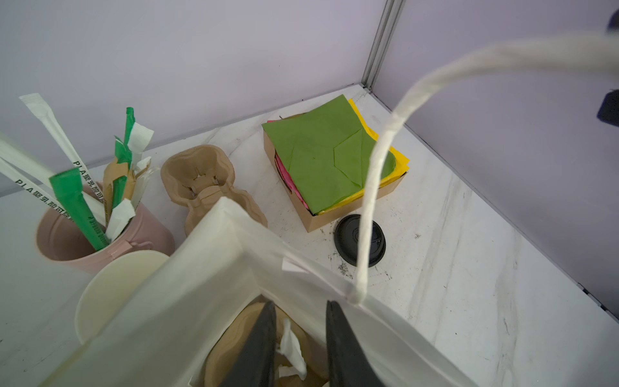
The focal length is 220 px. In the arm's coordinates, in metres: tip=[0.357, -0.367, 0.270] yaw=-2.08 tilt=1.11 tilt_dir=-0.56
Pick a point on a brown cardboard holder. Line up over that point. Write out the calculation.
Brown cardboard holder: pixel (234, 334)
Going straight down, the gripper lands at: (284, 350)
Error right in the image ≈ -0.061 m
Error up in the image ≈ 0.013 m
Image right, in the arm's axes = (cos(yaw), sin(yaw)) = (cos(-2.08), sin(-2.08)) = (-0.487, -0.873)
Image up, in the arm's axes = (-sin(yaw), cos(yaw)) = (0.873, -0.487)
Move = error right · image right + error up · image up = -0.061 · (-0.487, -0.873) + 0.013 · (0.873, -0.487) = (0.041, 0.047) m
Target = tip + move = (0.357, -0.367) + (0.041, 0.047) = (0.398, -0.320) m
Length of the move = √(0.041² + 0.047²) = 0.062 m
Lined up to begin with (within 0.02 m)? 0.062 ≥ 0.02, so no
